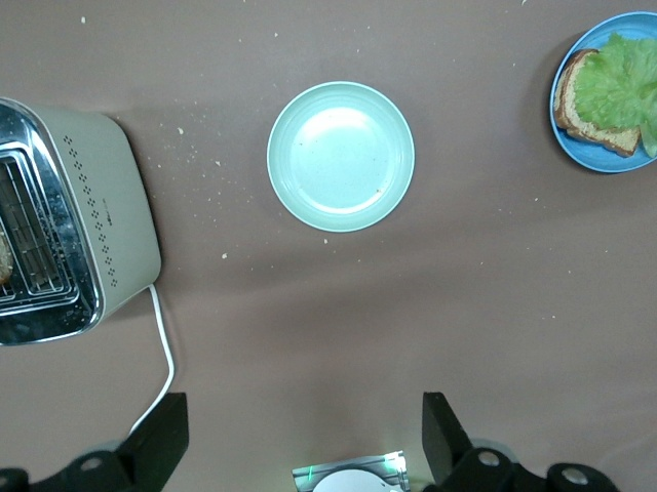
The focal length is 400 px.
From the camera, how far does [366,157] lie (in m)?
0.550

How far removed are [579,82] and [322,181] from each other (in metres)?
0.352

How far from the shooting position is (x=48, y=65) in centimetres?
52.0

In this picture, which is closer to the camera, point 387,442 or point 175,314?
point 175,314

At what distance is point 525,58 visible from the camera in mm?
527

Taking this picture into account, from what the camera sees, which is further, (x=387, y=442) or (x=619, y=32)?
(x=387, y=442)

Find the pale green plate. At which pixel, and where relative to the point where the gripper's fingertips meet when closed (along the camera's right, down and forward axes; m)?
(342, 157), offset (0.025, -0.191, 0.386)

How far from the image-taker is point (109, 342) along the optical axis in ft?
2.023

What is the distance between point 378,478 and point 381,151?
0.544 m

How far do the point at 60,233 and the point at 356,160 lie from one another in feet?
1.182

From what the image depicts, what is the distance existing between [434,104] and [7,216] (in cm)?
51.2

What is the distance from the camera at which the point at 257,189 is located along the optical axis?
0.564 metres

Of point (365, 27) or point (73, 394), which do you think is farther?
point (73, 394)

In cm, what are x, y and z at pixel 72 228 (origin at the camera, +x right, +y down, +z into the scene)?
(-25.9, -2.2, 39.4)

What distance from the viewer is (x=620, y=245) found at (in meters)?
0.591

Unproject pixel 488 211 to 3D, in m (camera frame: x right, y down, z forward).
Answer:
(0.227, -0.056, 0.577)

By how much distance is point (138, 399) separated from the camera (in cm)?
64.2

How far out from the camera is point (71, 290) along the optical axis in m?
0.408
